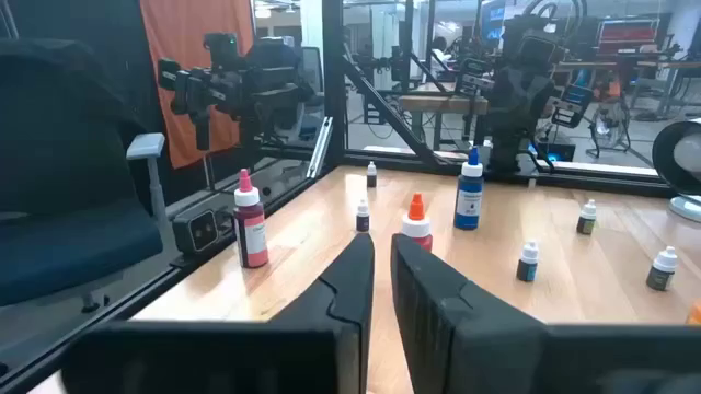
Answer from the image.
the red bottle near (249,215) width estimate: 33 millimetres.
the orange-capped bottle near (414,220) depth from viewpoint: 327 millimetres.
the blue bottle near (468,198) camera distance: 497 millimetres.
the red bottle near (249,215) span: 118 millimetres.
